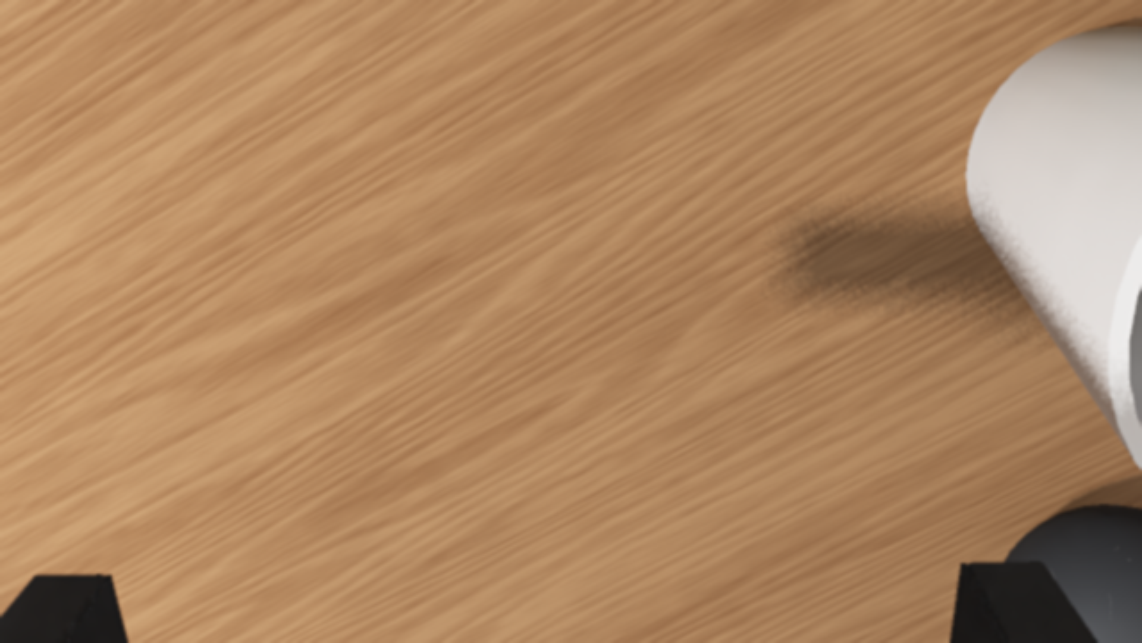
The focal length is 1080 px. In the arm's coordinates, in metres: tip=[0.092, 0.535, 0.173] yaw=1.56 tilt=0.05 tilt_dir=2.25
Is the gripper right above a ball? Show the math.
Ball: at (1094, 565)
Spot straight below the gripper: (540, 274)
Error right in the picture ~ 0.124 m
Error up in the picture ~ -0.062 m
Picture right, in the arm's axes = (cos(yaw), sin(yaw)) = (cos(1.56), sin(1.56)) = (0.011, 1.000)
Picture up, in the arm's axes = (-sin(yaw), cos(yaw)) = (-1.000, 0.011)
Move = error right * picture right + error up * picture up = 0.124 * (0.011, 1.000) + (-0.062) * (-1.000, 0.011) = (0.063, 0.123) m
Target = tip + move = (0.092, 0.535) + (0.063, 0.123) = (0.155, 0.658) m
Length of the move = sqrt(0.063**2 + 0.123**2) = 0.138 m
Lined up (within 0.02 m)? 0.138 >= 0.02, so no
